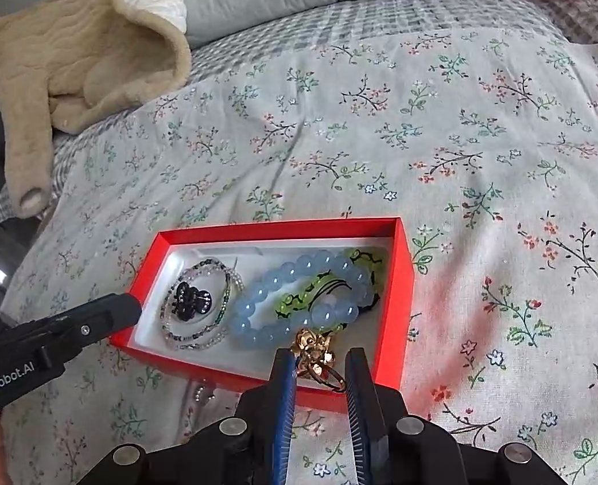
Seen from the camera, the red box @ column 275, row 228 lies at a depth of 209 mm.
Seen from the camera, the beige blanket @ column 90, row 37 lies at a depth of 733 mm.
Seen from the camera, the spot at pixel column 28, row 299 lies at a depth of 409 mm.
